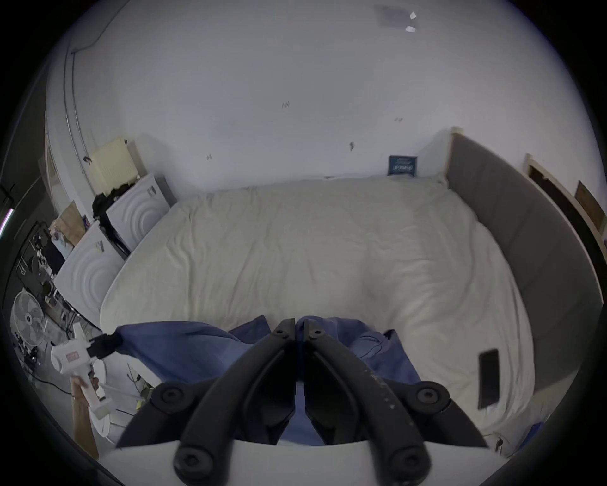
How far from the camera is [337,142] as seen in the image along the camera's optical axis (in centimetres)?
90.4

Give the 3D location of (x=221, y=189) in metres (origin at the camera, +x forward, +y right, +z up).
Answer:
(1.267, -0.643, 0.420)

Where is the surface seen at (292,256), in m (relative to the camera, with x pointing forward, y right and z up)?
(0.597, -0.036, -0.044)

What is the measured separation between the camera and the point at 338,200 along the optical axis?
2.634 ft

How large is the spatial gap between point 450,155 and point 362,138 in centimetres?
51.4

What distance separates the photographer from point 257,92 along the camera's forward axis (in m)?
0.748

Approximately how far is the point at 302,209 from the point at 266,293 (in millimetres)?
423

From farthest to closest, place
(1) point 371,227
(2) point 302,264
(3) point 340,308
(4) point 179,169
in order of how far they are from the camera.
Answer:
(4) point 179,169 > (1) point 371,227 > (2) point 302,264 > (3) point 340,308

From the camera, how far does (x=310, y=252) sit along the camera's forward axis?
59.8 cm

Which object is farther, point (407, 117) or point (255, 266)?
point (407, 117)

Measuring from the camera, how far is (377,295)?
0.439 m

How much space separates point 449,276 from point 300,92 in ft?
3.454

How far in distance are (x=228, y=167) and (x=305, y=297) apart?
1.085 meters

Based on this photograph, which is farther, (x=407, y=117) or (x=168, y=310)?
(x=407, y=117)

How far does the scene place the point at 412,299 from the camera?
40.4cm

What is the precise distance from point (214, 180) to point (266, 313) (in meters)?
1.169

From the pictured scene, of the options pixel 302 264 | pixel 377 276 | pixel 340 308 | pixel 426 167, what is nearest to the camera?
pixel 340 308

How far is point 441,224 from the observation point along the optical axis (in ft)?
1.828

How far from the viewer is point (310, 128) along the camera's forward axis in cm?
87.1

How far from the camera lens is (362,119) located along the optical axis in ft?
2.563

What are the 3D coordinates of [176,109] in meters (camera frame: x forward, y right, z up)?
(0.819, -0.901, 0.946)

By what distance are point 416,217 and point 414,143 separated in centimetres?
53.2
